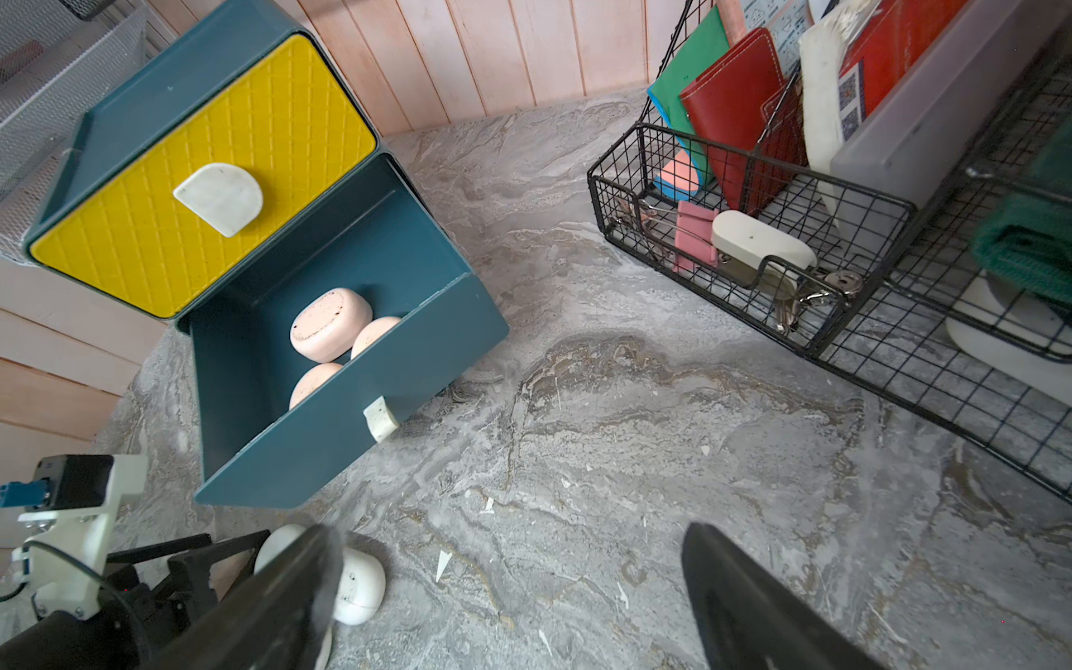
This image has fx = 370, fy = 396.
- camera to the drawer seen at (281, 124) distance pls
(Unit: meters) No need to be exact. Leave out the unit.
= 0.22
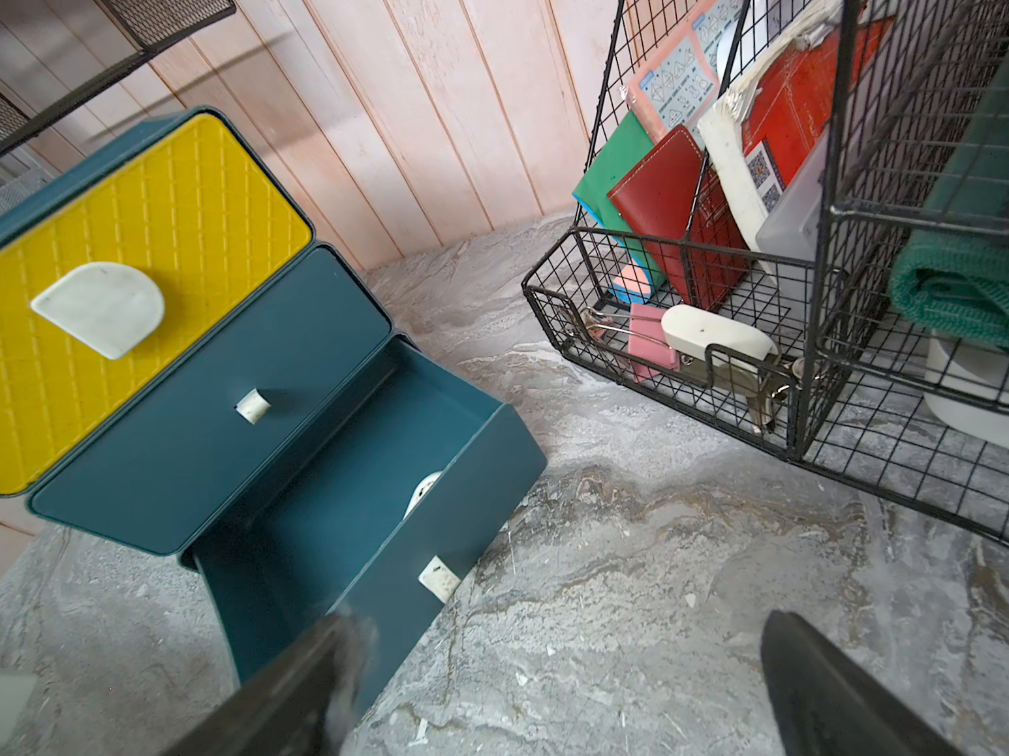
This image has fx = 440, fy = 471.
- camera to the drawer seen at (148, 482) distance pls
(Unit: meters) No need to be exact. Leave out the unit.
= 0.24
